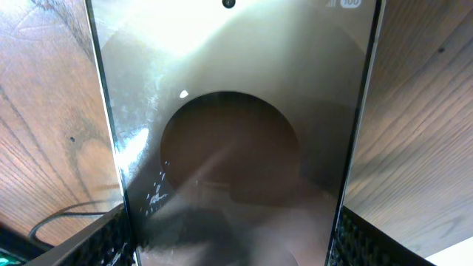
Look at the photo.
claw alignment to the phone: 0.0 cm left / 5.5 cm up
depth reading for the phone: 7.4 cm
